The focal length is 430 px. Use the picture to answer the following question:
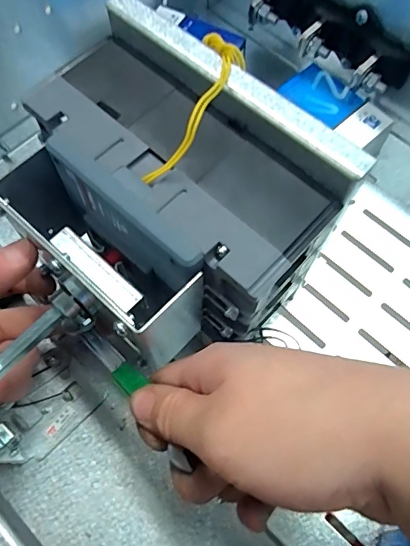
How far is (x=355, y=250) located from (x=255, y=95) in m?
0.18

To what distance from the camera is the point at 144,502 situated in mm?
269

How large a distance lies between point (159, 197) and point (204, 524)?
20.4 centimetres

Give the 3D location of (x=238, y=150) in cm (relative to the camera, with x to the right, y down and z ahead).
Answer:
(1.7, -6.1, 22.0)

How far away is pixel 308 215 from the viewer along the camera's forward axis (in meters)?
0.20

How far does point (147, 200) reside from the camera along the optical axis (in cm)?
20.6

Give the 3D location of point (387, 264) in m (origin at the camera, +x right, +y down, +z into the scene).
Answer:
(0.144, -0.006, 0.342)

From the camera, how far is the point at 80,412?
0.29 metres

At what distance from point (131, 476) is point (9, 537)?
164 millimetres

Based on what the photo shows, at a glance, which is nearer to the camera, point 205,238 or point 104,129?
point 205,238

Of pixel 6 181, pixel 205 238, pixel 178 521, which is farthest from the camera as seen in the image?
pixel 178 521

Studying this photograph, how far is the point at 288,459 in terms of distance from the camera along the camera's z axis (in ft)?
0.46

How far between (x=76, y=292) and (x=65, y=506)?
0.476 ft

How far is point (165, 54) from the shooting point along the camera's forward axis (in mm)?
230

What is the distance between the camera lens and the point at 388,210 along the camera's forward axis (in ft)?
1.18

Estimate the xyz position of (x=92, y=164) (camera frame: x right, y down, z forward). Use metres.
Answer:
(-0.055, -0.053, 0.215)

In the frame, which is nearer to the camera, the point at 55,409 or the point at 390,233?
the point at 55,409

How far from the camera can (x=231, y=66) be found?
8.52 inches

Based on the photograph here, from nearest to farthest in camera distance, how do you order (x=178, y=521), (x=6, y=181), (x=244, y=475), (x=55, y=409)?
(x=244, y=475) → (x=6, y=181) → (x=178, y=521) → (x=55, y=409)

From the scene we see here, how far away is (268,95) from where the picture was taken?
0.690ft

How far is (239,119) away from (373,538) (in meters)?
0.26
